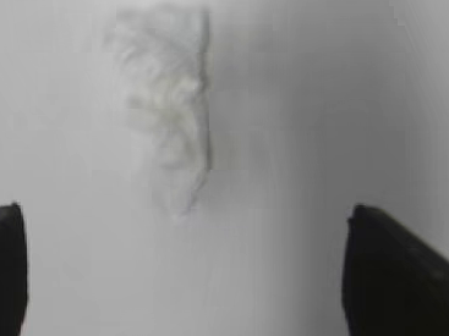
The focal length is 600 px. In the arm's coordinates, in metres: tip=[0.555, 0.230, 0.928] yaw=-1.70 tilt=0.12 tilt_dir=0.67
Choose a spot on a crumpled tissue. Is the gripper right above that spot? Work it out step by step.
Crumpled tissue: at (164, 103)
Spot straight below the gripper: (207, 74)
Gap right in the image ≈ -0.018 m
Gap up in the image ≈ -0.013 m
Image right, in the arm's axes = (cos(yaw), sin(yaw)) = (cos(-1.70), sin(-1.70)) = (-0.129, -0.992)
Image up, in the arm's axes = (-sin(yaw), cos(yaw)) = (0.992, -0.129)
Move = gap right × image right + gap up × image up = -0.018 × (-0.129, -0.992) + (-0.013) × (0.992, -0.129) = (-0.011, 0.020) m
Goal = tip + move = (0.555, 0.230) + (-0.011, 0.020) = (0.544, 0.250) m
Length of the move = √((-0.011)² + 0.020²) = 0.023 m
Lined up (within 0.02 m)? 0.023 ≥ 0.02, so no
